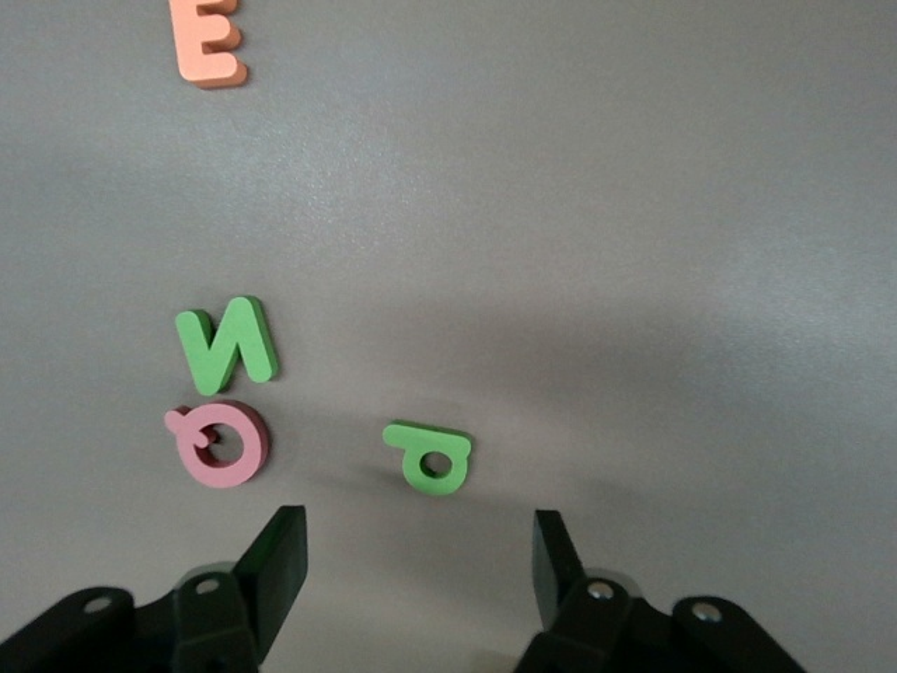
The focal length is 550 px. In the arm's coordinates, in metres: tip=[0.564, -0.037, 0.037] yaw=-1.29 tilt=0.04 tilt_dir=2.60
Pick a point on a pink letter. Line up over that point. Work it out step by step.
Pink letter: pixel (191, 426)
Where the gripper would land: (428, 497)
Gap right in the picture ≈ -0.088 m
Gap up in the picture ≈ 0.028 m
Picture right, in the arm's axes = (cos(yaw), sin(yaw)) = (cos(-1.29), sin(-1.29)) = (0.277, -0.961)
Picture up, in the arm's axes = (-sin(yaw), cos(yaw)) = (0.961, 0.277)
Move = gap right × picture right + gap up × picture up = -0.088 × (0.277, -0.961) + 0.028 × (0.961, 0.277) = (0.003, 0.092) m
New position = tip + move = (0.564, -0.037) + (0.003, 0.092) = (0.567, 0.055) m
Distance to move = √(0.003² + 0.092²) = 0.092 m
Lined up before moving (within 0.02 m)? 0.092 ≥ 0.02, so no
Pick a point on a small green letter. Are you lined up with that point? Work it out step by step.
Small green letter: pixel (241, 337)
Where the gripper would land: (428, 497)
Gap right in the picture ≈ -0.066 m
Gap up in the picture ≈ 0.062 m
Picture right, in the arm's axes = (cos(yaw), sin(yaw)) = (cos(-1.29), sin(-1.29)) = (0.277, -0.961)
Picture up, in the arm's axes = (-sin(yaw), cos(yaw)) = (0.961, 0.277)
Move = gap right × picture right + gap up × picture up = -0.066 × (0.277, -0.961) + 0.062 × (0.961, 0.277) = (0.041, 0.081) m
New position = tip + move = (0.564, -0.037) + (0.041, 0.081) = (0.605, 0.044) m
Distance to move = √(0.041² + 0.081²) = 0.091 m
Lined up (within 0.02 m)? 0.091 ≥ 0.02, so no
